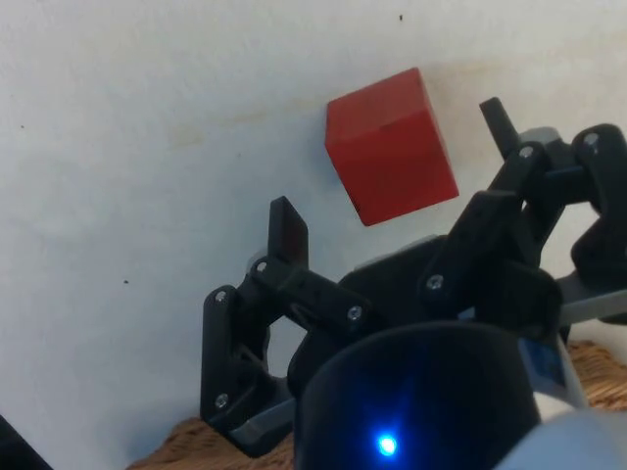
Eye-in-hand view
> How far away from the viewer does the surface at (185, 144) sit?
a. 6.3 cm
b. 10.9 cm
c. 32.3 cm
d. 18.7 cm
c. 32.3 cm
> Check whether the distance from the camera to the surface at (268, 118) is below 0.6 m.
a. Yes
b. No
a. Yes
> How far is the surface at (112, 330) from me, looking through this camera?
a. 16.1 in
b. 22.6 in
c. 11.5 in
a. 16.1 in
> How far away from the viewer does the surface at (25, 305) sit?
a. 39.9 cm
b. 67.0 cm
a. 39.9 cm
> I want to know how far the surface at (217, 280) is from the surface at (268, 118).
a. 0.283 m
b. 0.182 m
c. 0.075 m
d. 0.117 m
d. 0.117 m
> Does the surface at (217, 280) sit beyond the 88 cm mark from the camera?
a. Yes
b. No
b. No
